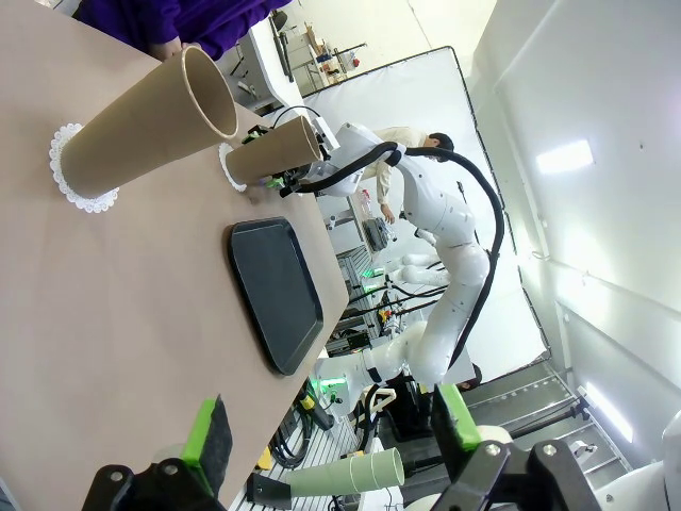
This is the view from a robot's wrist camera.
How far from the camera would you say the surface at (576,58) is? Depth: 7.0 ft.
ok so the surface at (541,285) and the surface at (106,61), which one is further away from the camera in this shot It would be the surface at (541,285).
The surface at (139,133) is how far from the camera? 0.9 ft.
The surface at (139,133) from the surface at (540,305), distance? Roughly 15.6 ft in a straight line.
Would you say the surface at (550,368) lies more than 8 ft from where the camera is? Yes.
Between the surface at (281,448) and the surface at (540,305), which is further from where the shot was taken? The surface at (540,305) is further.
Estimate, in the real 3D scene, the distance from the surface at (106,61) to the surface at (541,285). Roughly 15.5 ft in a straight line.
